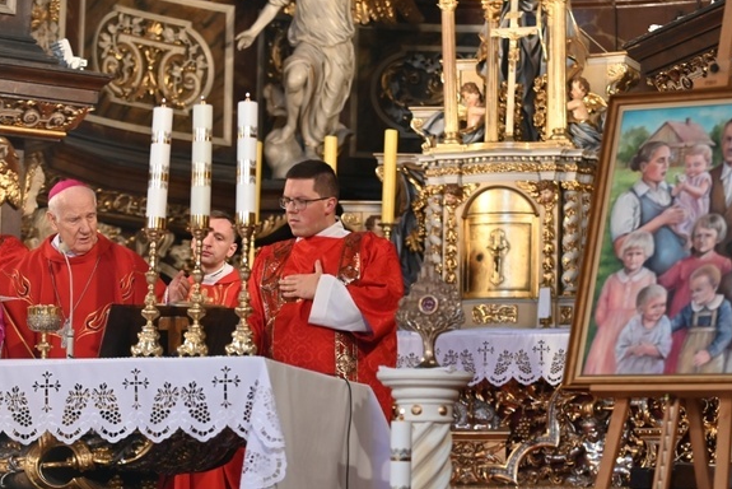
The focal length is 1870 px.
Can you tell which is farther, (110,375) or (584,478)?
(584,478)

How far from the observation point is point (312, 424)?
6.31 meters

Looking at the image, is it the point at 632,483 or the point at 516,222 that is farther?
the point at 516,222

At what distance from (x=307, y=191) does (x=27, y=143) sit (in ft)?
9.42

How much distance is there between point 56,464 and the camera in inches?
239

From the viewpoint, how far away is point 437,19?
12.5 metres

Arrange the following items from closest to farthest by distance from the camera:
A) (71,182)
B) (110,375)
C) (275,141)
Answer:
(110,375) < (71,182) < (275,141)

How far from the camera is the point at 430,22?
41.2 ft

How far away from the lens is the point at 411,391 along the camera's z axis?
6540 mm

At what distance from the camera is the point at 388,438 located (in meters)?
7.00

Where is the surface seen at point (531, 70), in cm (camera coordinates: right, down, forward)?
(97, -102, 1100)

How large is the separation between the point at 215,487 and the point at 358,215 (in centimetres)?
477

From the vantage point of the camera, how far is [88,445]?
6049 mm

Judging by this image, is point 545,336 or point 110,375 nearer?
point 110,375

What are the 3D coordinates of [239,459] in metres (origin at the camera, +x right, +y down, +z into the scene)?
(-0.45, 0.76, 6.63)

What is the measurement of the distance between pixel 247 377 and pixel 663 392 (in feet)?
4.22

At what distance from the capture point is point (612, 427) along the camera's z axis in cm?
586

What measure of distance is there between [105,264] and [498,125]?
396 cm

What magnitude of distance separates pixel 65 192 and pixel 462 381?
5.59 feet

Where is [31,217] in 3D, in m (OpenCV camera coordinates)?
(-1.80, -0.15, 10.02)

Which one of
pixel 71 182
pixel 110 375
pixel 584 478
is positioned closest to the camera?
pixel 110 375

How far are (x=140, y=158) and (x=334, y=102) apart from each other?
1.31 meters

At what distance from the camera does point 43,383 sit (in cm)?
590
